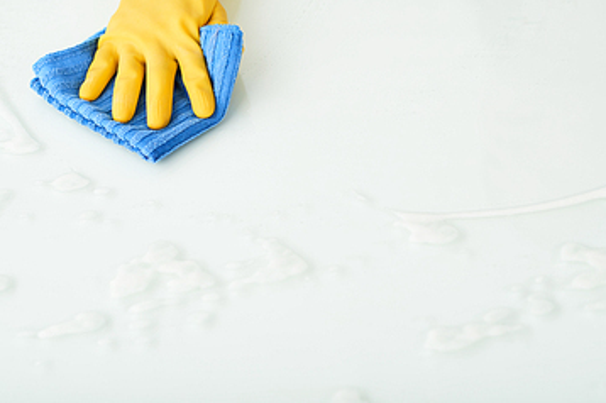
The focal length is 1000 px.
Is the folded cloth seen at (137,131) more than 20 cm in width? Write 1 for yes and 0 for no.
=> 0
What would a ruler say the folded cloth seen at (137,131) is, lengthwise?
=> 18.5 cm
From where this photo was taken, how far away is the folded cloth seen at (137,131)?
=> 90.0 cm
